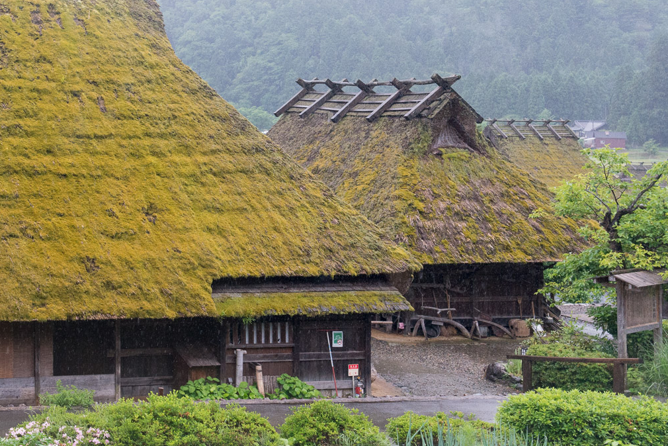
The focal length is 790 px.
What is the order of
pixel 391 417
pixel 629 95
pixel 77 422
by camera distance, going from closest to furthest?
1. pixel 77 422
2. pixel 391 417
3. pixel 629 95

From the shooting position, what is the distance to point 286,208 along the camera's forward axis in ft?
51.3

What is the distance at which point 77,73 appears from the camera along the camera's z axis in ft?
53.5

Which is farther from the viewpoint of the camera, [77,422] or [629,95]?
[629,95]

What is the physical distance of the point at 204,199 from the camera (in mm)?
15198

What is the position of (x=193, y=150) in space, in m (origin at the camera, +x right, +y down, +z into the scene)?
(-2.82, -1.45, 15.86)

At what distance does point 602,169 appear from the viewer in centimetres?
1555

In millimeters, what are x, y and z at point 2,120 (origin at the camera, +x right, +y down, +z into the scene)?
(-6267, -1930, 14825)

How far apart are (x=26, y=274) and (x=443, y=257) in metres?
11.0

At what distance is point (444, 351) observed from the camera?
20899 mm

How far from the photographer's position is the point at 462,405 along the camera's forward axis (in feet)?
43.4

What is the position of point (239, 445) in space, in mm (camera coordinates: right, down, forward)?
(-1072, 2529, 9044)

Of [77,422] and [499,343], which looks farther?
[499,343]

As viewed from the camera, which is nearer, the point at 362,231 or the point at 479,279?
the point at 362,231

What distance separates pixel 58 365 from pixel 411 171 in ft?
39.4

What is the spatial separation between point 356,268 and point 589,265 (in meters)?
4.43

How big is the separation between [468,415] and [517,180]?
13169 millimetres

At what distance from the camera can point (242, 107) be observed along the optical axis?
73.7 m

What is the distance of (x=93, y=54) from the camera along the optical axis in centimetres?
1686

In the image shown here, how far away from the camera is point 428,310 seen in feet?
74.4

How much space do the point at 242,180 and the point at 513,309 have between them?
34.9 ft

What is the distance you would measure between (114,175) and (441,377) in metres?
8.52

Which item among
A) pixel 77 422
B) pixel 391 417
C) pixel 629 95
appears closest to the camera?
pixel 77 422
